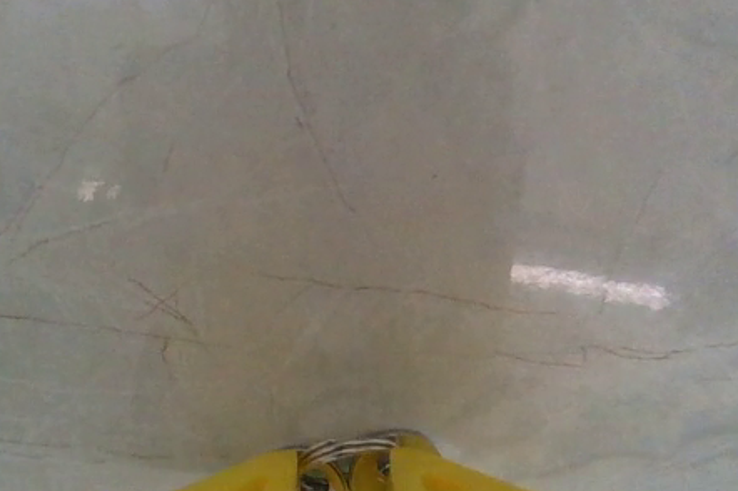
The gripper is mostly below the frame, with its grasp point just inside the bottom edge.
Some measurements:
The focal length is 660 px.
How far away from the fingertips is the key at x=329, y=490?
The distance separating the key at x=329, y=490 from the fingertips is 0.6 cm.
